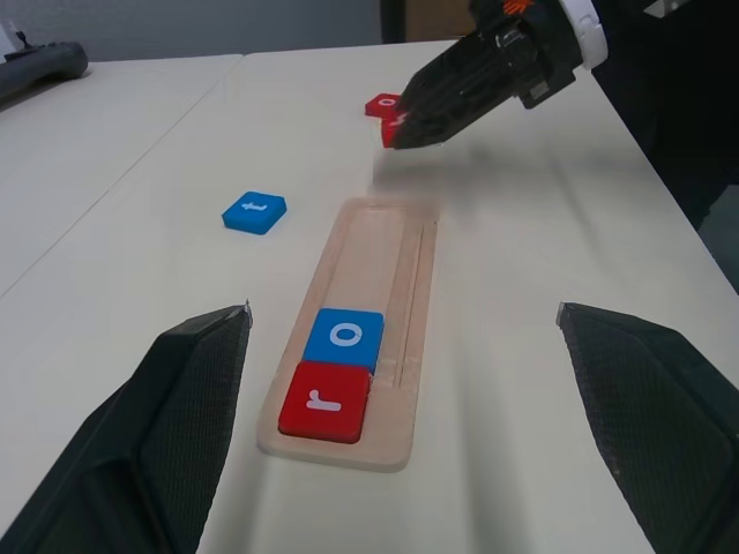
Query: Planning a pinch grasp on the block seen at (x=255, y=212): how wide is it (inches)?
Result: The block seen at (x=255, y=212): about 1.5 inches.
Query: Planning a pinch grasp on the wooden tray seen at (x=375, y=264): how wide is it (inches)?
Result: The wooden tray seen at (x=375, y=264): about 2.6 inches.
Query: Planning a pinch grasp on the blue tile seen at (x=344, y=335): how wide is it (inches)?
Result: The blue tile seen at (x=344, y=335): about 1.3 inches.
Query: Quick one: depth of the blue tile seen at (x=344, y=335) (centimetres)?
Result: It's roughly 22.0 centimetres from the lens.
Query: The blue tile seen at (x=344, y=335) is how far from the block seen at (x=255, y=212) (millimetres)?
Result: Just about 133 millimetres.
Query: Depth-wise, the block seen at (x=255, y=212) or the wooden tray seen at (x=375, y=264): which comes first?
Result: I'd say the wooden tray.
